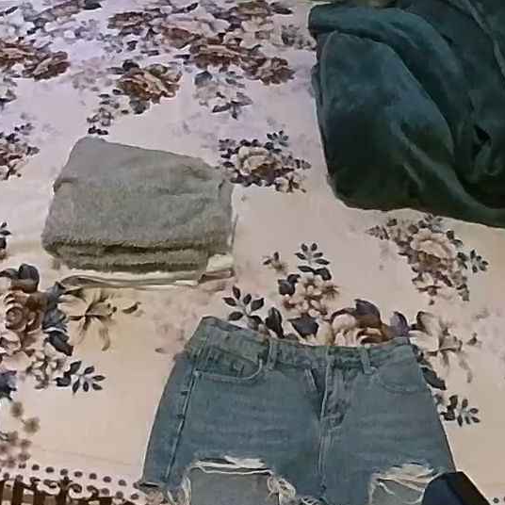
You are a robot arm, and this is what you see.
### the grey-green cloth at pixel [126, 209], width
Around 0.304 metres.

### what's the real distance the grey-green cloth at pixel [126, 209] to the shorts at pixel [283, 439]
Around 0.440 metres.

### At what distance from the camera does the shorts at pixel [283, 439] appear?
Around 0.824 metres.

### Give the depth of the grey-green cloth at pixel [126, 209] relative to the camera.
Around 0.935 metres.

